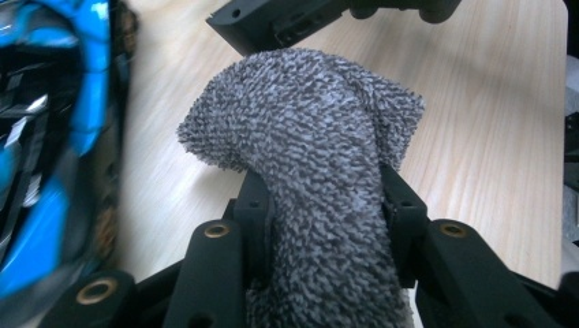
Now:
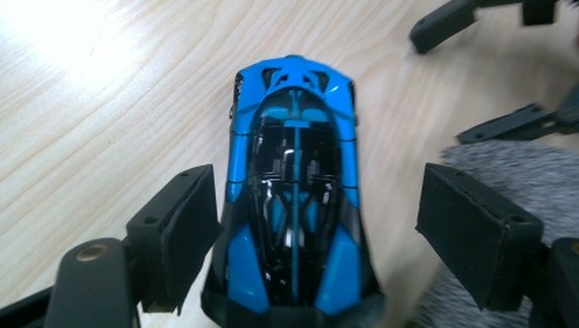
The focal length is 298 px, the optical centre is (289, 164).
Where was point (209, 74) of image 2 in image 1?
out of view
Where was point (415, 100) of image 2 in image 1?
hidden
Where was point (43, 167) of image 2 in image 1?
out of view
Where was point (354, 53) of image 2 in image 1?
out of view
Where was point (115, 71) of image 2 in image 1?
out of view
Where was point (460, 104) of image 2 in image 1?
hidden
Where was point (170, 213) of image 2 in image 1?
on the gripper
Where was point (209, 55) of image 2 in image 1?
out of view
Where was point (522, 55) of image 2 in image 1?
out of view
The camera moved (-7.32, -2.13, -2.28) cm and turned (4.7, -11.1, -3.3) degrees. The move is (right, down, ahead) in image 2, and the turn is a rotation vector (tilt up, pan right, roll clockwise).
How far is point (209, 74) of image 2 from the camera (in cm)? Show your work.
Same point in image 1: out of view, so can't triangulate
Depth ~ 19.4 cm
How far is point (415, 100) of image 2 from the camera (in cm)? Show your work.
Same point in image 1: hidden, so can't triangulate
Depth ~ 19.9 cm
